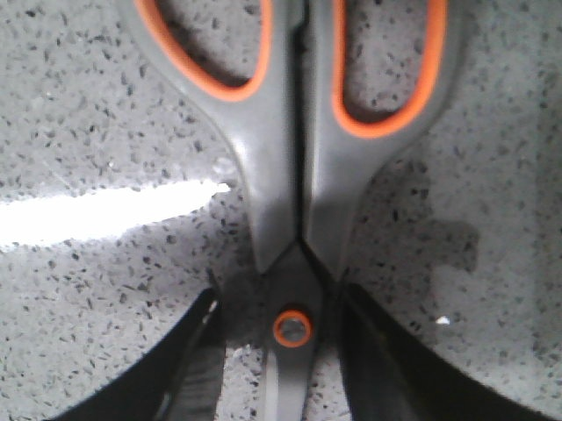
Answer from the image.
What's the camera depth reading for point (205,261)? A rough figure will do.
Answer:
123 millimeters
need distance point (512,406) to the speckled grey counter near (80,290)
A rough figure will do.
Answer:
112 millimeters
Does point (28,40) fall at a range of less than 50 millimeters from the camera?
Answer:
No
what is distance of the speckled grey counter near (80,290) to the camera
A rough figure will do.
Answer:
126 millimeters
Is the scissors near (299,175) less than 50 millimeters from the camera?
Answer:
No
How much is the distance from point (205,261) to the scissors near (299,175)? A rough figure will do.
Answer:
38 millimeters
